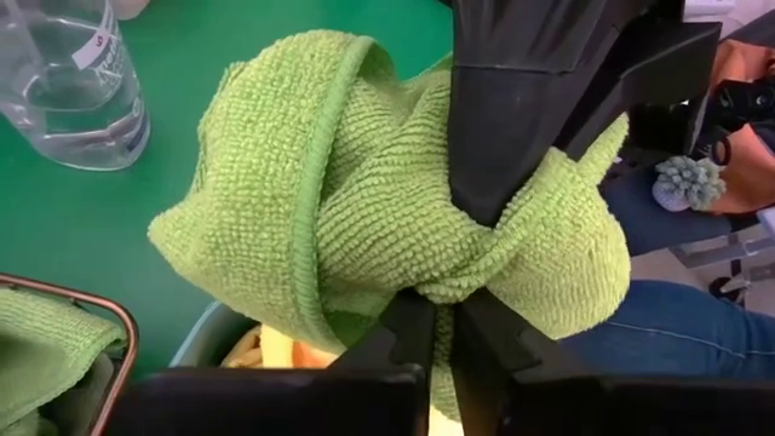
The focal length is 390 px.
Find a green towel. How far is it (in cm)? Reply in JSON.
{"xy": [316, 223], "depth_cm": 8.8}
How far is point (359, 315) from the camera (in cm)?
10.3
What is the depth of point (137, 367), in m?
0.28
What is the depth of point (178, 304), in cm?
30.5
